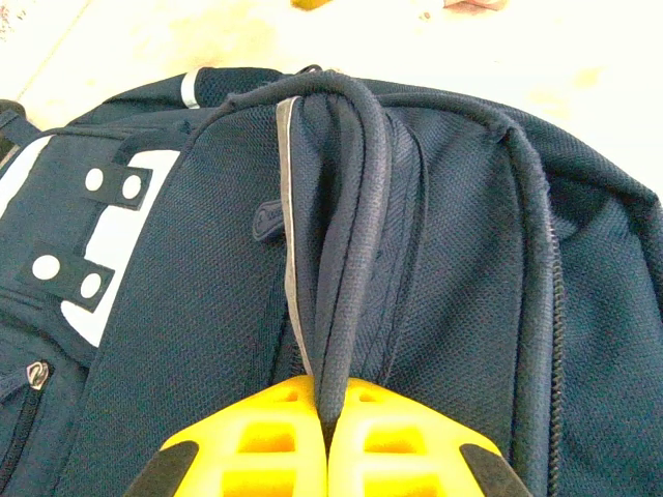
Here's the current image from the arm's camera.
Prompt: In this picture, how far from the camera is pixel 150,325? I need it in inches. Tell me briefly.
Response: 6.6 inches.

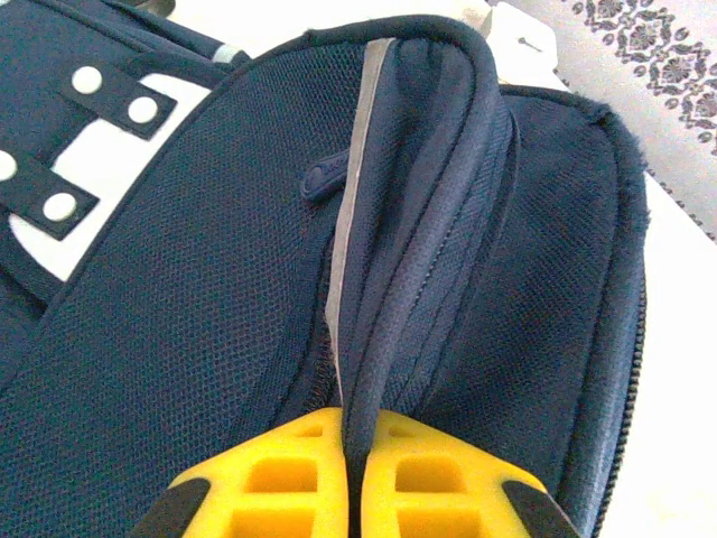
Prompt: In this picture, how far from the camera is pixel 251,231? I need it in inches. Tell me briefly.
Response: 5.8 inches.

